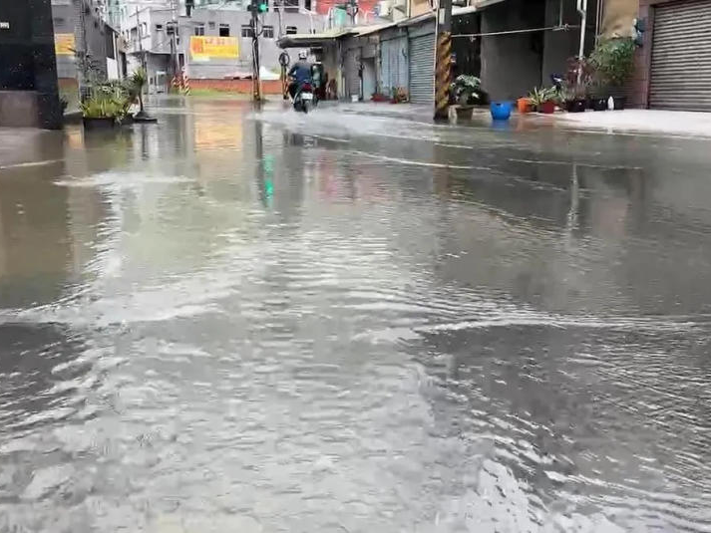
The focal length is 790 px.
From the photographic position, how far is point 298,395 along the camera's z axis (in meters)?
2.36

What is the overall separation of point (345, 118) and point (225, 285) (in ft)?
55.9

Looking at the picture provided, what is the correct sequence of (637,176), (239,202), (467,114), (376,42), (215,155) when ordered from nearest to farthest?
1. (239,202)
2. (637,176)
3. (215,155)
4. (467,114)
5. (376,42)

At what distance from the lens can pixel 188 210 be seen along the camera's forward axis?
17.9 feet

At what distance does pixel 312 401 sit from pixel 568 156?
25.0ft

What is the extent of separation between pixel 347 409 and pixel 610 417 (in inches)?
29.1

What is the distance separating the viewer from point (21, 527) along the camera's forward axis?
170cm

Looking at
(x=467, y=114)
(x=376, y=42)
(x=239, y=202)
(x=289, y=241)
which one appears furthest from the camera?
(x=376, y=42)

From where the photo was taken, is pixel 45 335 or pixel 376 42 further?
pixel 376 42

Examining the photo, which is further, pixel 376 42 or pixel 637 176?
pixel 376 42

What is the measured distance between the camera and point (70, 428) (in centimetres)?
216

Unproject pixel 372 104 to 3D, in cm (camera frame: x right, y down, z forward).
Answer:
(72, -679, 3295)

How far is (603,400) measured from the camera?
2.28 meters

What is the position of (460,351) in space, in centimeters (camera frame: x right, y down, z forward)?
(36, 29, 272)

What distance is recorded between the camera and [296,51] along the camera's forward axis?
66017mm

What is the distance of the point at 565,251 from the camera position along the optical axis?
13.6 feet

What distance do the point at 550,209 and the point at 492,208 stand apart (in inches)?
16.2

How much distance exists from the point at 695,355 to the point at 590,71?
18.7 metres

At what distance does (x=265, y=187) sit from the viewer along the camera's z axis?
661 cm

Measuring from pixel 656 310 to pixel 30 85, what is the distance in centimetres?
1451

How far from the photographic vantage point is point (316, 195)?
621cm

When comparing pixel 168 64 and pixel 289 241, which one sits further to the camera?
pixel 168 64

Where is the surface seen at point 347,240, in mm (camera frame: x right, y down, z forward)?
(-44, -148, 4502)
